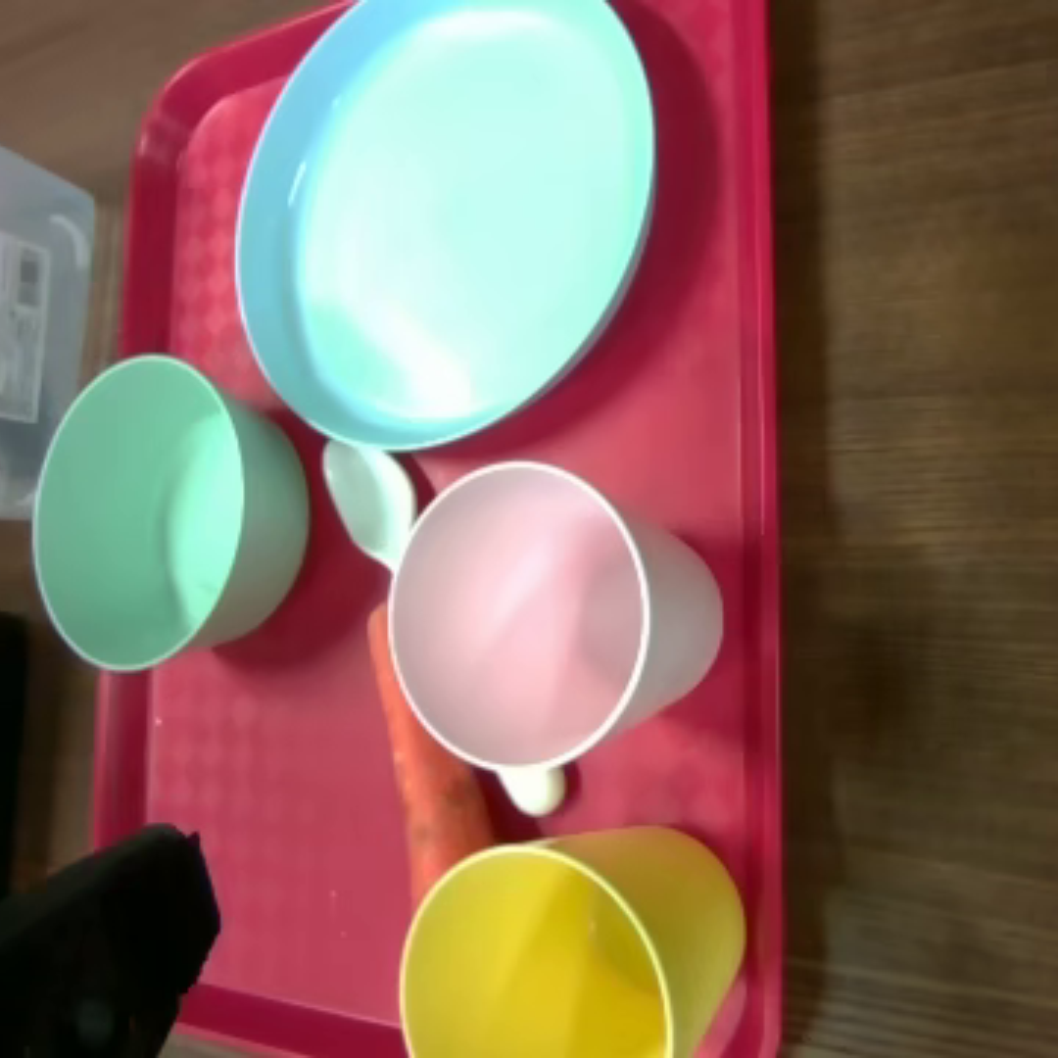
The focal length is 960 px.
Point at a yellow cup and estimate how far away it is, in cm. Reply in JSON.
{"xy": [577, 930], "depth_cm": 29.4}
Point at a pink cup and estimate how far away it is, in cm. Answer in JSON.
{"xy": [556, 603], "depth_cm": 30.2}
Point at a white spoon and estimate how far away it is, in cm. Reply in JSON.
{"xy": [368, 483], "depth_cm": 35.6}
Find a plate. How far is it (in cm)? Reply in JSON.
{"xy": [445, 201], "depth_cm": 36.4}
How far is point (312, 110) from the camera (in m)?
0.383
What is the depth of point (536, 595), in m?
0.296
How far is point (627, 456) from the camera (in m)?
0.322
